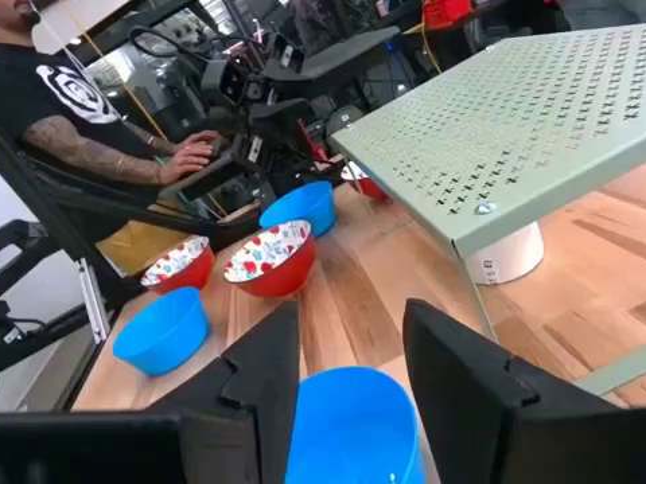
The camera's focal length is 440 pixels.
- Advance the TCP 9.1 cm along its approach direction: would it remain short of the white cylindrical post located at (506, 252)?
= yes
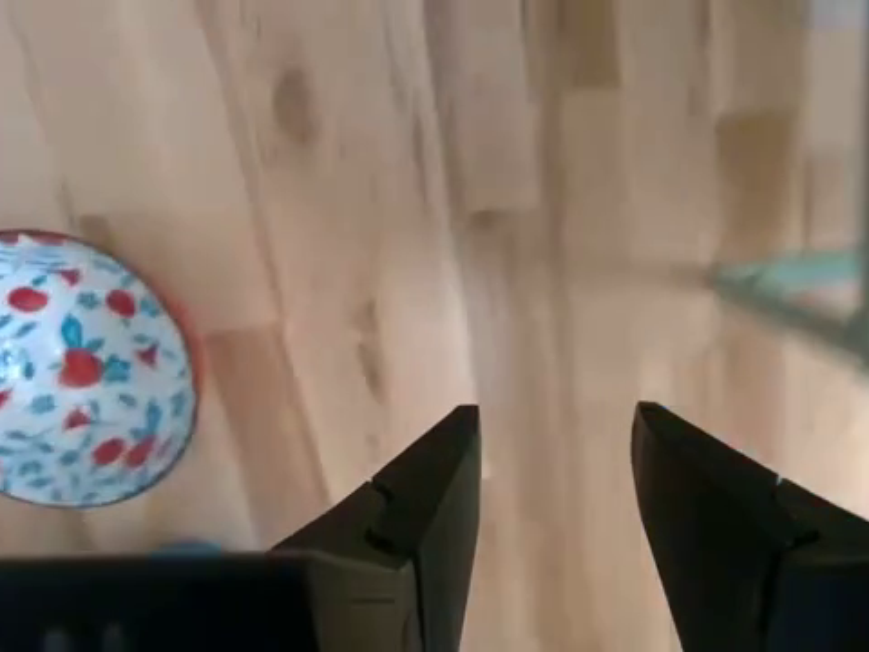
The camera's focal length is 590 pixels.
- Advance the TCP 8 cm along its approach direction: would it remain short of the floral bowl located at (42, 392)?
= yes
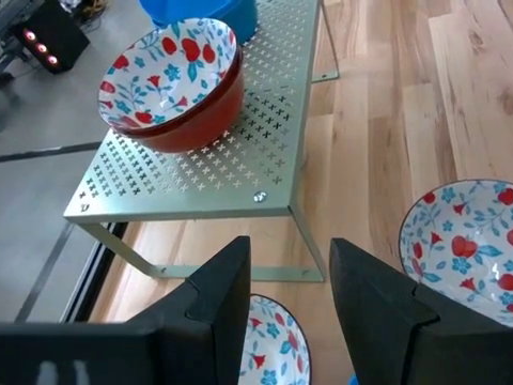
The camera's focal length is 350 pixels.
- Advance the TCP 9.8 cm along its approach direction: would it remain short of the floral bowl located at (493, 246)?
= yes
